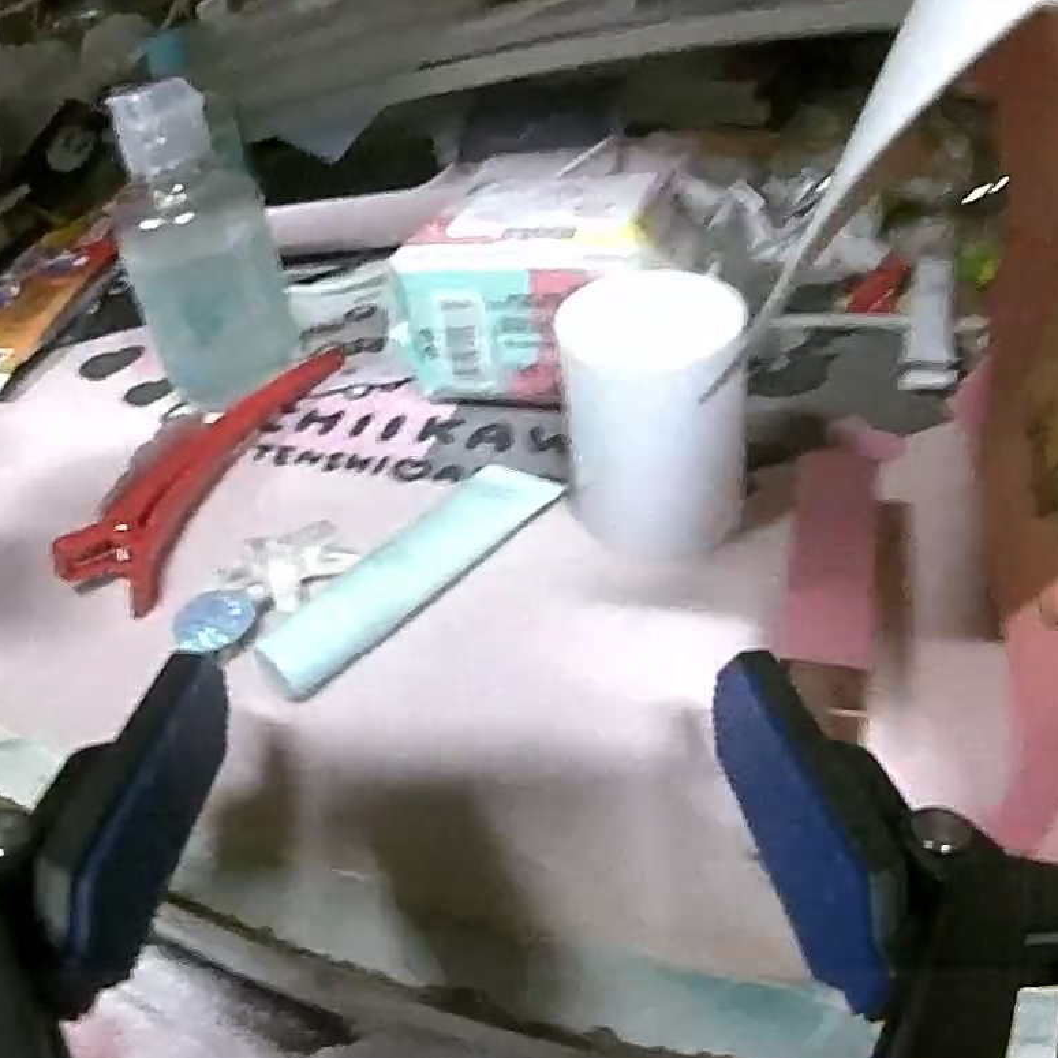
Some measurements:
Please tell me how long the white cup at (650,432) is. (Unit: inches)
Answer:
2.6 inches
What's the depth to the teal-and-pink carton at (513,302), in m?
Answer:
0.217 meters
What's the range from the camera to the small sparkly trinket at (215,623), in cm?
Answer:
17.7 centimeters
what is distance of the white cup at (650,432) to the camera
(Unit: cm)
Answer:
16.4 centimeters
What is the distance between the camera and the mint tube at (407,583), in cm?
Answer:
17.7 centimeters
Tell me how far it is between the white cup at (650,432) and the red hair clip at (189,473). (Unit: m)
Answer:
0.126 meters
